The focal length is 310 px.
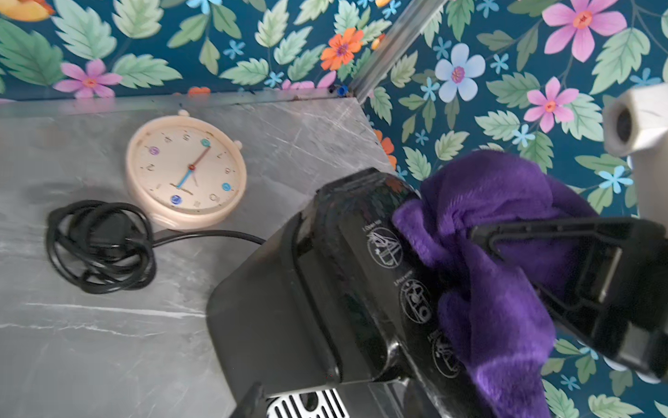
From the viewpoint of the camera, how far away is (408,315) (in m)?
0.168

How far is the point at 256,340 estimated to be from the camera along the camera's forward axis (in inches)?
10.45

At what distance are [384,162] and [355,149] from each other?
0.231ft

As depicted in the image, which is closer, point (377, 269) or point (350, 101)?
point (377, 269)

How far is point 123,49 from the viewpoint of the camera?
358mm

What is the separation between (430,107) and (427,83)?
0.042 meters

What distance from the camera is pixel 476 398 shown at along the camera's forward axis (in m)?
0.166

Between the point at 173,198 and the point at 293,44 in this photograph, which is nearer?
the point at 173,198

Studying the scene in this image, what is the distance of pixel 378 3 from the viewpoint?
1.657ft

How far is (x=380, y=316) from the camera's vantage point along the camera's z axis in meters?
0.167

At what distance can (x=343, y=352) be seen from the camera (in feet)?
0.614

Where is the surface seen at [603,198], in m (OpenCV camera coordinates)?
(0.399, -0.014, 0.451)

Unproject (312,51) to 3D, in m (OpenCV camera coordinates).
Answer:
(-0.035, -0.243, 0.526)

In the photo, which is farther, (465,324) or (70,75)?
(70,75)

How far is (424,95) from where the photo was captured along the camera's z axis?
60.4 cm

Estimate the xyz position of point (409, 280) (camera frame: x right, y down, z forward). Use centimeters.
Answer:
(4.4, 3.9, 17.8)

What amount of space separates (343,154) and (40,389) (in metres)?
0.456

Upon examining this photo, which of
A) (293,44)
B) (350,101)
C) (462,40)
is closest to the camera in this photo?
(293,44)

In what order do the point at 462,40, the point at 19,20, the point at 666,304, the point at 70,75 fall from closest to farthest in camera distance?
1. the point at 666,304
2. the point at 19,20
3. the point at 70,75
4. the point at 462,40

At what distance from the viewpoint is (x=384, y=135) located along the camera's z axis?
27.25 inches

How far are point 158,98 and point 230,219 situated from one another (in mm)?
185

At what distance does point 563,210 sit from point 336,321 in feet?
0.473

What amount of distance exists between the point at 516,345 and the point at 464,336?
2.8cm
